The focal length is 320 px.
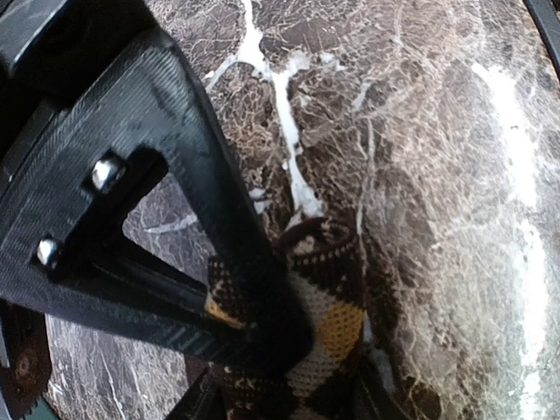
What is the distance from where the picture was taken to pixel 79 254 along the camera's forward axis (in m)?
0.061

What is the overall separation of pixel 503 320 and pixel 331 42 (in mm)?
112

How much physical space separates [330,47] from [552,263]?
10.5 cm

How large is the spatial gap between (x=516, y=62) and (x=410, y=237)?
6.8cm

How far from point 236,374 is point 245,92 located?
105 mm

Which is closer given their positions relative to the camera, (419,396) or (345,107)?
(419,396)

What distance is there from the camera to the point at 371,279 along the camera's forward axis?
9.5 centimetres

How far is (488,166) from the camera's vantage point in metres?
0.080

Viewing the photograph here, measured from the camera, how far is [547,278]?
6.8 cm

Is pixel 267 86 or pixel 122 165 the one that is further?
pixel 267 86

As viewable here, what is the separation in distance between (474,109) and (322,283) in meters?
0.071

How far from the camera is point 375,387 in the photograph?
0.070 m

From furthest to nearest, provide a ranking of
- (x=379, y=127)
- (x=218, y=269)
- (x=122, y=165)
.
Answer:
1. (x=379, y=127)
2. (x=218, y=269)
3. (x=122, y=165)

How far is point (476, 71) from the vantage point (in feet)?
0.269

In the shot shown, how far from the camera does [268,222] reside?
0.115 meters

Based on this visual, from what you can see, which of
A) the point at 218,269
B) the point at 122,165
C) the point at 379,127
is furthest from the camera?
the point at 379,127

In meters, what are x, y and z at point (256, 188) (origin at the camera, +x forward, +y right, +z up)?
(0.119, -0.009, 0.008)

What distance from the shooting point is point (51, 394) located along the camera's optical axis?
0.739 feet

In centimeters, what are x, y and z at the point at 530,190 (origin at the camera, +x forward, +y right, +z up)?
(7.3, 7.3, 0.6)

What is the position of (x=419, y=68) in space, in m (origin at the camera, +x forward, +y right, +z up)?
(0.091, 0.046, 0.047)

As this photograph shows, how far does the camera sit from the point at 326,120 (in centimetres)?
10.7

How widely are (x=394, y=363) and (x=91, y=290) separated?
89 millimetres

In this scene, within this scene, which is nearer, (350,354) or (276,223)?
(350,354)
